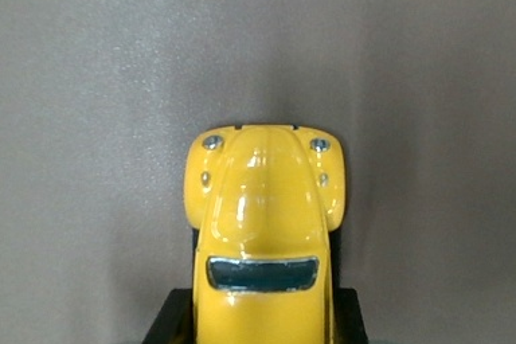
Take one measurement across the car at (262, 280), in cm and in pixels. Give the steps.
Actual size ≈ 3.7 cm
Edges: (194, 280), (331, 280)
Size in pixels = 331 − 194 = 137 px
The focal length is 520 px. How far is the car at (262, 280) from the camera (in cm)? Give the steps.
Depth = focal length × actual size ÷ size in pixels = 520 × 3.7 ÷ 137 = 14.0 cm
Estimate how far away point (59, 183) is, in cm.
16.5
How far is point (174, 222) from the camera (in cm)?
16.7
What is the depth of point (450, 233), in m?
0.170
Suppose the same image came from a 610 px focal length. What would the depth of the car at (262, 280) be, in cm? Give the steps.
Depth = focal length × actual size ÷ size in pixels = 610 × 3.7 ÷ 137 = 16.5 cm
